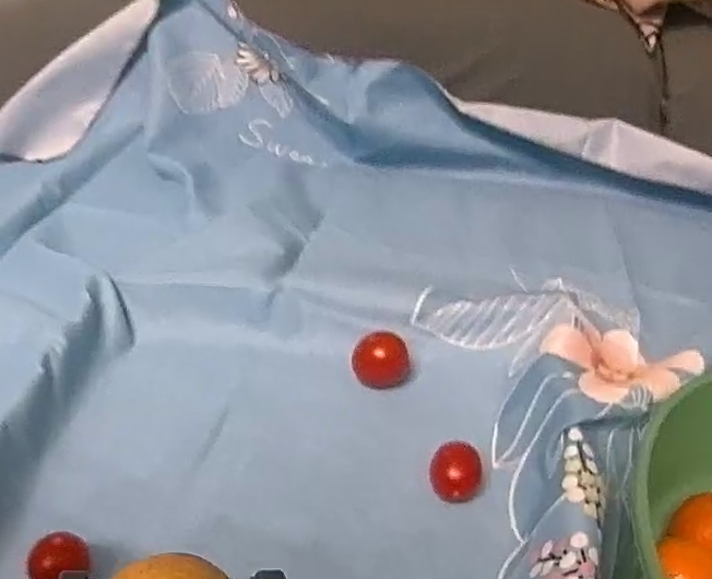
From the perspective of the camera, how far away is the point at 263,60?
0.63 meters

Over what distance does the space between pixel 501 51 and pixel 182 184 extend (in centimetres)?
33.3

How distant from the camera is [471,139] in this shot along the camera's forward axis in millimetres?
628

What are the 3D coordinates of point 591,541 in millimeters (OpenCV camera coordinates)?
(100, 95, 249)

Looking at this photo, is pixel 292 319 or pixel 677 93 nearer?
pixel 292 319

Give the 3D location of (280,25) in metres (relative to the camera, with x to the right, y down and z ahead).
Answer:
(-0.060, -0.258, 0.621)

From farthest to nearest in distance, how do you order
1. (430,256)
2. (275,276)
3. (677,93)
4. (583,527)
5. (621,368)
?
(677,93) > (430,256) > (275,276) > (621,368) > (583,527)

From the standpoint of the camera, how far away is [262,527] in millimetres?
289

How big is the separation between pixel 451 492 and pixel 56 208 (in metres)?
0.42

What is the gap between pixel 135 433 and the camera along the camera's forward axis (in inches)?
13.14

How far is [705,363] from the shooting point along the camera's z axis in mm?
385

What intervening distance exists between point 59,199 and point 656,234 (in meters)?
0.52

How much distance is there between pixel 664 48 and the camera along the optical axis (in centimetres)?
61.5

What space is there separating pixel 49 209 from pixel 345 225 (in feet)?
0.82

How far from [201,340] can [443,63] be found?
385 millimetres

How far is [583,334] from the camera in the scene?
37.5cm

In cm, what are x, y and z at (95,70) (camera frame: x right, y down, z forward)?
(-25.4, -23.7, 63.8)

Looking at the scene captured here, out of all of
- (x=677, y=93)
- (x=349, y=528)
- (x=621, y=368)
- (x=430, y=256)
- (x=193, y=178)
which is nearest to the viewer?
(x=349, y=528)

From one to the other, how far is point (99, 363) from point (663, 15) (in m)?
0.63

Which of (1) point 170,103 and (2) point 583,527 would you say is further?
(1) point 170,103

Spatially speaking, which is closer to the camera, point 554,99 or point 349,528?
point 349,528

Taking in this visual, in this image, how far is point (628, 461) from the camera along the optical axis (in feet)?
1.06

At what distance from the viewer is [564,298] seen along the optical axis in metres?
0.39
